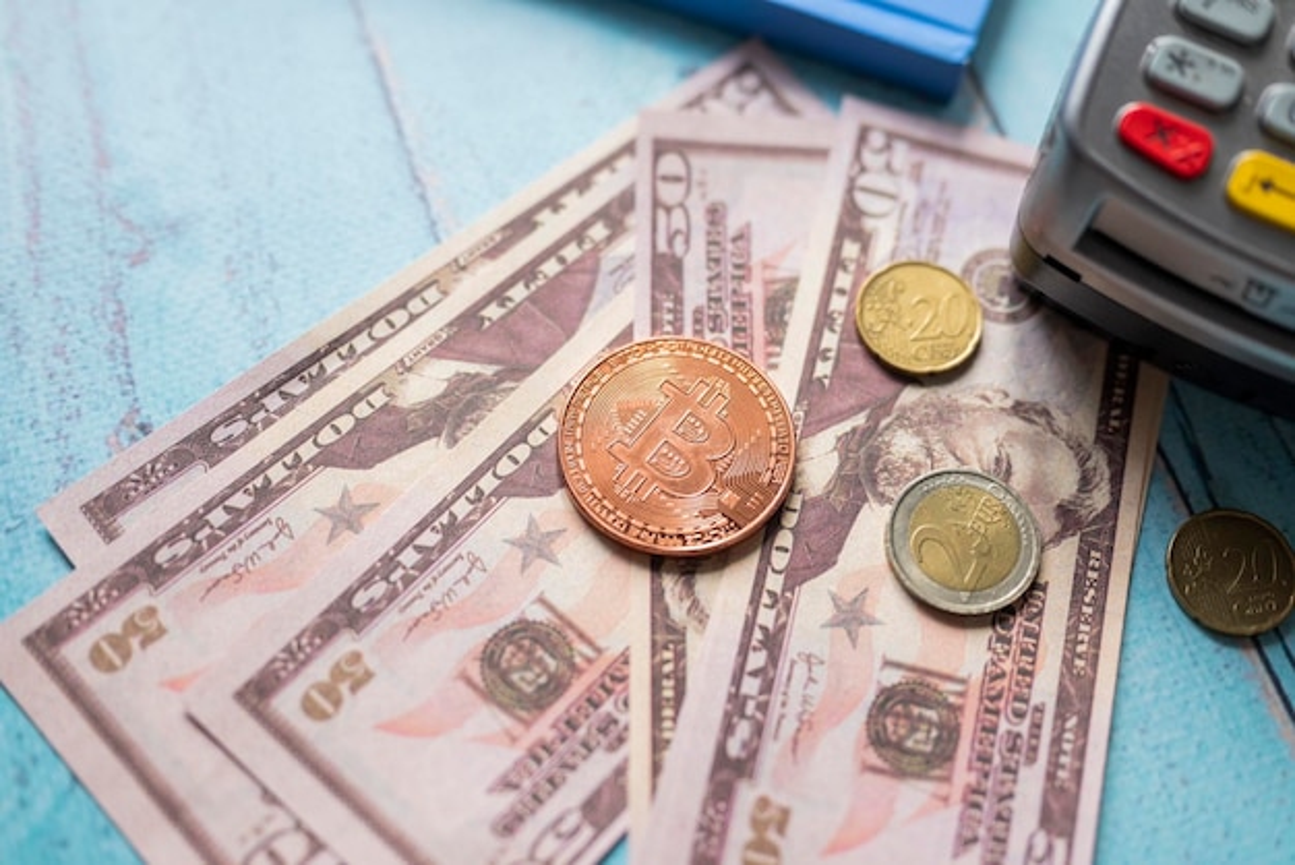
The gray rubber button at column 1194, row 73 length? 0.6 inches
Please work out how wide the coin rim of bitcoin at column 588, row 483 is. 1.6 inches
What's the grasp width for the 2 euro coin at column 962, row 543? 1.0 inches
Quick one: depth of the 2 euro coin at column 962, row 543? 11.8 inches
